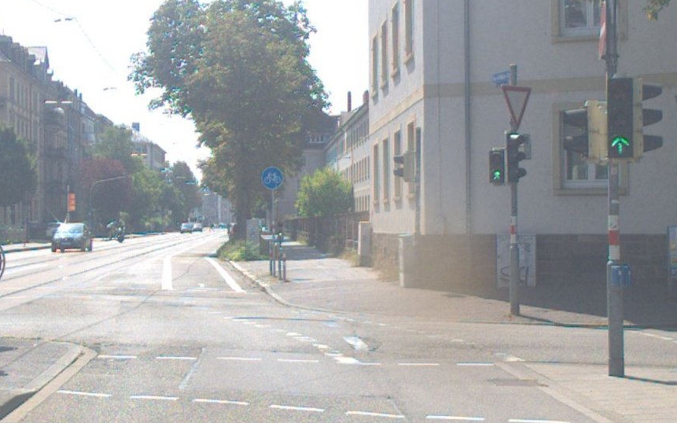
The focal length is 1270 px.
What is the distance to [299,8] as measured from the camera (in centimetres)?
6699

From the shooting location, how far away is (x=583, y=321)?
2075 centimetres

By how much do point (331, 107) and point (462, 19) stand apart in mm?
40508

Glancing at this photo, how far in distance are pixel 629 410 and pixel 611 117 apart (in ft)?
52.4

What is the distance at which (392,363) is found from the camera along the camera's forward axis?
47.4 feet

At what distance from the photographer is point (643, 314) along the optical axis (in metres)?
21.3

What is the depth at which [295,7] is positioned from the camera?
67375 millimetres

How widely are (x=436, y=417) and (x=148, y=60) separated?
182 ft

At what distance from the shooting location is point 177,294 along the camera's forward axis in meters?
27.2

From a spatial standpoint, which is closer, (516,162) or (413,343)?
(413,343)

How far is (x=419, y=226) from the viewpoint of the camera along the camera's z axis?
27532 mm

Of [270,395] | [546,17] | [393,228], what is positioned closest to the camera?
[270,395]

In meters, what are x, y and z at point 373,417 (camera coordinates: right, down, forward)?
(0.29, 1.63, 10.55)

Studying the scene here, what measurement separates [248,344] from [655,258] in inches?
478

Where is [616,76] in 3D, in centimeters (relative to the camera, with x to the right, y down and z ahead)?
(562, -259, 2598)

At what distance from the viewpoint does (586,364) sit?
14.5 m

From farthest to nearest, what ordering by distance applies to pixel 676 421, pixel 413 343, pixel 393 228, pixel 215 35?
pixel 215 35 → pixel 393 228 → pixel 413 343 → pixel 676 421

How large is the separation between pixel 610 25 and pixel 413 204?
601 cm

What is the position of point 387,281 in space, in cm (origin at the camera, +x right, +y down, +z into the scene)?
(112, 154, 2948)

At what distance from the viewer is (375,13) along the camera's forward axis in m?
37.4

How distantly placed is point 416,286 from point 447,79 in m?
4.23

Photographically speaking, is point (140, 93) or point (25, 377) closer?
point (25, 377)

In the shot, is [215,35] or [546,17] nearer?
[546,17]
